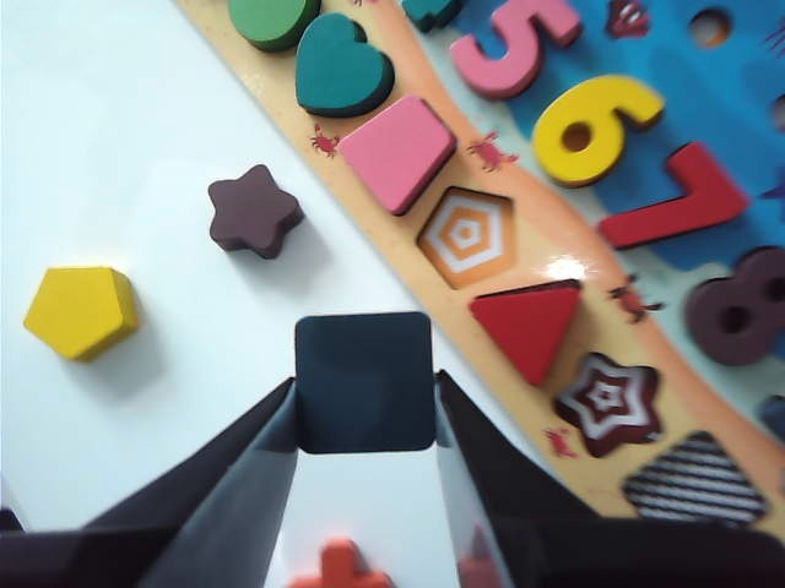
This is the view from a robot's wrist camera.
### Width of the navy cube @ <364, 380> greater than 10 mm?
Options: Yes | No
Yes

